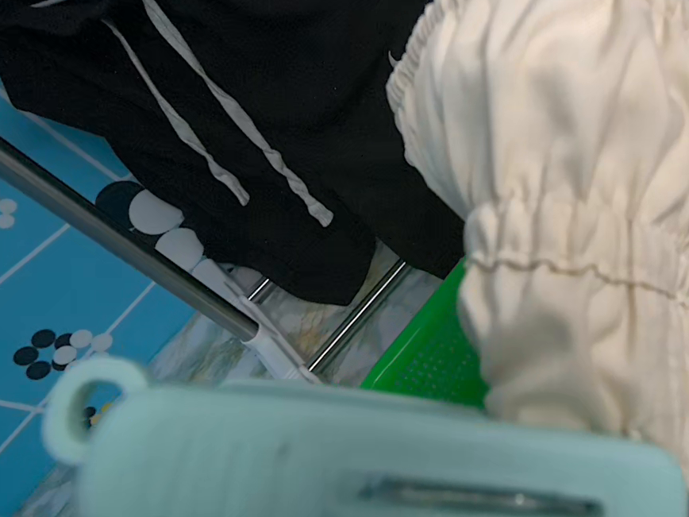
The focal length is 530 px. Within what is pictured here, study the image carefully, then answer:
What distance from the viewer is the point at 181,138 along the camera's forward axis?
58.3cm

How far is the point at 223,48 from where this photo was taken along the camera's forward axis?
490 mm

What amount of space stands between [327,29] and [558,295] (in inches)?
15.67

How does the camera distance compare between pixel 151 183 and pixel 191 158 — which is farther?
pixel 151 183

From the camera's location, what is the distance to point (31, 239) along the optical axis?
0.718 meters

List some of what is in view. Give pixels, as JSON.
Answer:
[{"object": "mint-green clothespin", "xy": [377, 482]}]

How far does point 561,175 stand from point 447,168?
2.0 cm

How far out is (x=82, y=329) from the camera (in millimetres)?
773

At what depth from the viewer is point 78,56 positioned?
53.5 cm

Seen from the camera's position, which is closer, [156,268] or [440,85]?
[440,85]

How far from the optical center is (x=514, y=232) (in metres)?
0.066

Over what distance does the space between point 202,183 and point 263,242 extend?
0.282 feet

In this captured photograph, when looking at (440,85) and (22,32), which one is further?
(22,32)

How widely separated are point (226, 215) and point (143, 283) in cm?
19.0

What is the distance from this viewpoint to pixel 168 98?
0.543 m

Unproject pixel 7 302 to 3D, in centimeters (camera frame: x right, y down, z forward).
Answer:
(-33.3, 4.1, 72.4)

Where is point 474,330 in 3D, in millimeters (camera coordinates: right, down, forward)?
(17, 9, 69)

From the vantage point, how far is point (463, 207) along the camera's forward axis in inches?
3.07
